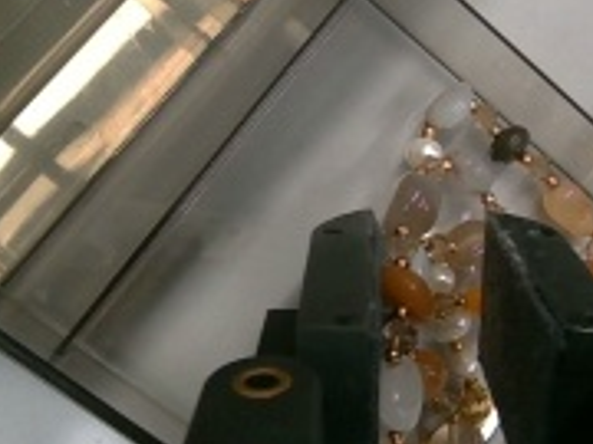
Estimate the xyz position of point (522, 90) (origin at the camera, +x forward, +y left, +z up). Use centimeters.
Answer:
(12.2, -3.9, 2.3)

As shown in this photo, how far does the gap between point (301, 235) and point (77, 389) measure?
1.86 inches

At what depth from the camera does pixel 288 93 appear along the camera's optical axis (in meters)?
0.12

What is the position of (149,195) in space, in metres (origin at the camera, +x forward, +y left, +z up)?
(0.110, 0.022, 0.004)

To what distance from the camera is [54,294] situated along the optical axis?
0.11 metres

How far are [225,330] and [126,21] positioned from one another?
4.9cm

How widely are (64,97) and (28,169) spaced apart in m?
0.01

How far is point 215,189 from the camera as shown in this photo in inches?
4.43

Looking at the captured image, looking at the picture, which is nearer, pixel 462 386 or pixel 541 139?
pixel 462 386

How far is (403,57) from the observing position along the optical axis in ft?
0.39

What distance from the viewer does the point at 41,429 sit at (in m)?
0.11

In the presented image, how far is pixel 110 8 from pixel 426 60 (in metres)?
0.05

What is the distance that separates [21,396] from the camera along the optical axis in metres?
0.11

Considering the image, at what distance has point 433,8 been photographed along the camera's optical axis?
0.397ft

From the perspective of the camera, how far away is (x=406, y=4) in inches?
4.74

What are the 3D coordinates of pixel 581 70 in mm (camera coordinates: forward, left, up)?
(125, -51, 27)

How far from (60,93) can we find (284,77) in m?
0.03

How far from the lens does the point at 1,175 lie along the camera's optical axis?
10.7cm
